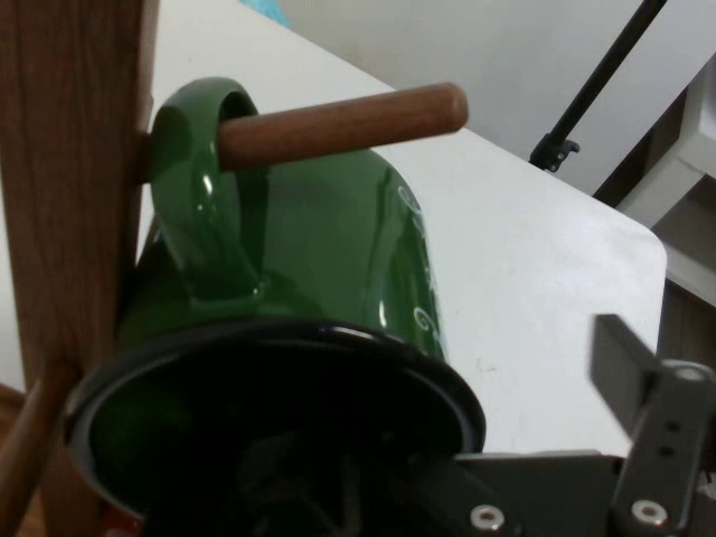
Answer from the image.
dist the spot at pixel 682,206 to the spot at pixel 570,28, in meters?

roughly 0.536 m

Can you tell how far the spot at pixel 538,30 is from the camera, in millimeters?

roughly 950 mm

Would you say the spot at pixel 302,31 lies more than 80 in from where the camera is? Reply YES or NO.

NO

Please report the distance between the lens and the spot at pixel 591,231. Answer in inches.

roughly 22.9 in

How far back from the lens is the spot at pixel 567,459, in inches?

roughly 4.5 in

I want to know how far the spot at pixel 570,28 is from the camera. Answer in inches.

roughly 36.8 in

